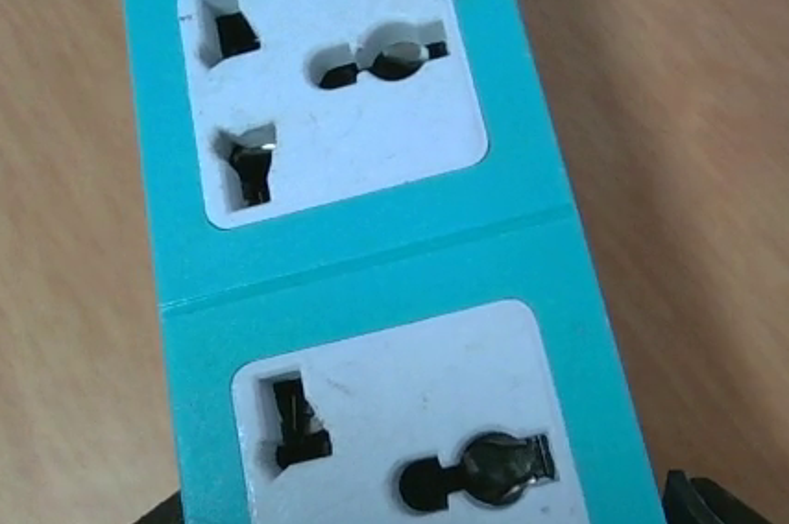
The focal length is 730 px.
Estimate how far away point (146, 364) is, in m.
0.11
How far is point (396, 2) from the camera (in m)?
0.09
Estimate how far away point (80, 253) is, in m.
0.12
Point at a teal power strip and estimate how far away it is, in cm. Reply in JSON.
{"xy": [344, 266], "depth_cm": 8.0}
